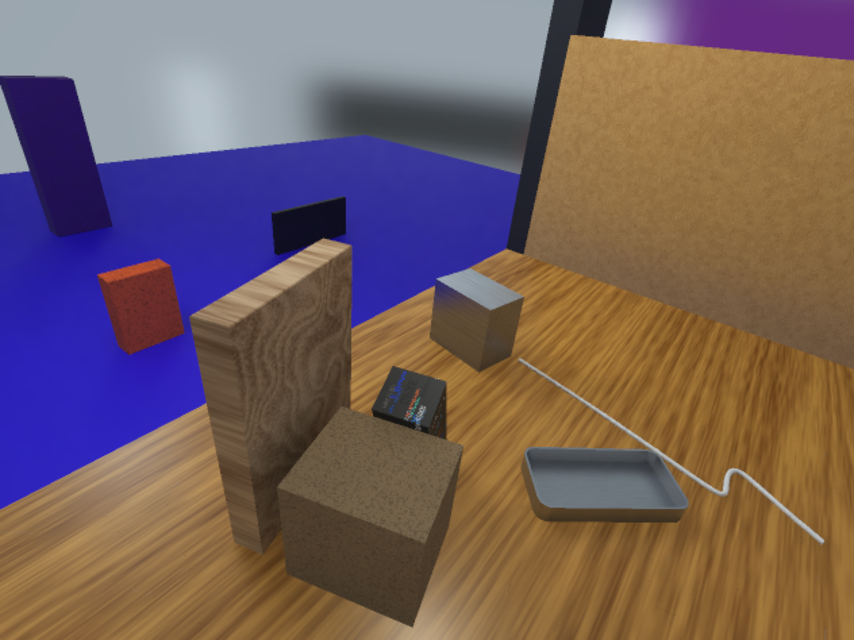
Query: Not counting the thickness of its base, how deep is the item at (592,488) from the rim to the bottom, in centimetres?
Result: 1.7 cm.
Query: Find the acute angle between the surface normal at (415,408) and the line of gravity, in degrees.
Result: 21°.
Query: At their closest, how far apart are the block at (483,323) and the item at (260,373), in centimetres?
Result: 19.9 cm.
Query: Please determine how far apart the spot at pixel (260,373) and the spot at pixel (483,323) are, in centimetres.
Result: 33.2 cm.
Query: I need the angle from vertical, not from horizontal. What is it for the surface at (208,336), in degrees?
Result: 0°.
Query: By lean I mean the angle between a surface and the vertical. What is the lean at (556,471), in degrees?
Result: 90°.
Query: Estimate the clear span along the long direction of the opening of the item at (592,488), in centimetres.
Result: 14.3 cm.
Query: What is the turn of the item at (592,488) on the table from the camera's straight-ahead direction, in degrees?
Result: 84°.
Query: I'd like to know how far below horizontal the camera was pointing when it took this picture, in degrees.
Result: 31°.
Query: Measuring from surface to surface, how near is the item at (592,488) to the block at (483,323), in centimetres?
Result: 15.3 cm.
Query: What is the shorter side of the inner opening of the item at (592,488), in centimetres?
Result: 6.9 cm.
